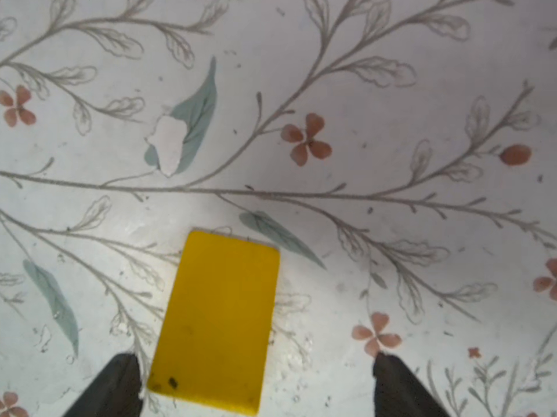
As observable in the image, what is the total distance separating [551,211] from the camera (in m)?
0.12

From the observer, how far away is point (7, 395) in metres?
0.14

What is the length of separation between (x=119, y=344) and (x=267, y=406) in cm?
5.4

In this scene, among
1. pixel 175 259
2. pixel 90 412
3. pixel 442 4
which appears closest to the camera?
pixel 90 412

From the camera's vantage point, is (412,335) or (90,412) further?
(412,335)

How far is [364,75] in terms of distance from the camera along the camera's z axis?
105mm

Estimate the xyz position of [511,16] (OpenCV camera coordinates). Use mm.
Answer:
(61, -47, 100)

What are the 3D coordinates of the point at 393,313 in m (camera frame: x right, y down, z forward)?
(0.035, 0.029, 0.128)

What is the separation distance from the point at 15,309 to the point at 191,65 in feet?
0.32

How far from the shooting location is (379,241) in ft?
0.40

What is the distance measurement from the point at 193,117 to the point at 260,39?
0.03 meters

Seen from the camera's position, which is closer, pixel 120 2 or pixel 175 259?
pixel 120 2

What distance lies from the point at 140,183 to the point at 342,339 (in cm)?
7.8

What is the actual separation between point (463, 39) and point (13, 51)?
0.415 ft

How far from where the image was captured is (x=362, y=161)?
113mm

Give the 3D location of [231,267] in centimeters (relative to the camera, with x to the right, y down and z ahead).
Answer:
(-1.4, 1.5, 11.6)

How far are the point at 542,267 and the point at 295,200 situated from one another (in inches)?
2.95

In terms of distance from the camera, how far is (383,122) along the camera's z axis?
0.11 metres

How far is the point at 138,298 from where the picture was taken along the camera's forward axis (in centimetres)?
12.9

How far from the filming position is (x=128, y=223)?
121 millimetres

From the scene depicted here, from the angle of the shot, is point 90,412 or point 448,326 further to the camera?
point 448,326

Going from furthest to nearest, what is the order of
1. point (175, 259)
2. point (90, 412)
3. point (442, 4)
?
point (175, 259), point (442, 4), point (90, 412)

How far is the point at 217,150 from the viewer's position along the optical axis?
0.370 ft
